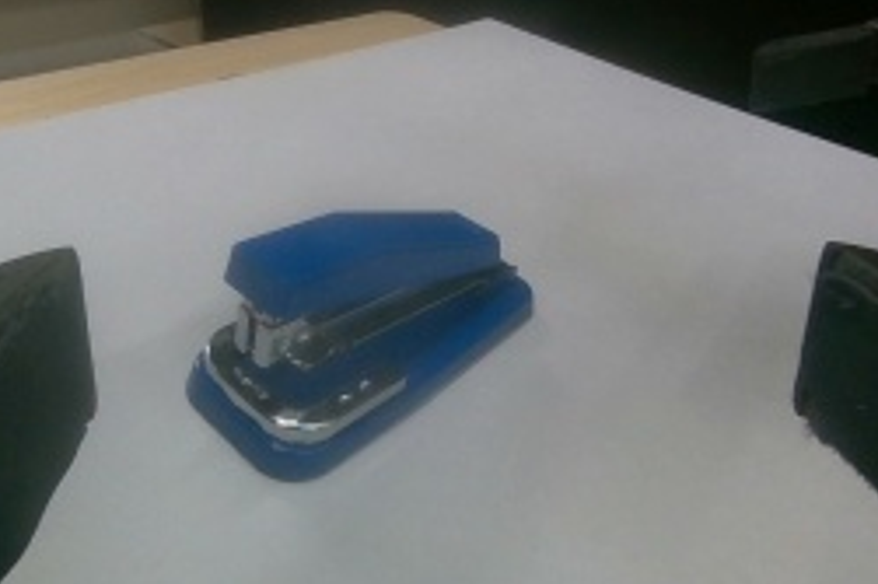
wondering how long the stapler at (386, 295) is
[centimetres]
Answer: 11.2 cm
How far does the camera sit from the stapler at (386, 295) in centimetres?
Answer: 24.4 cm
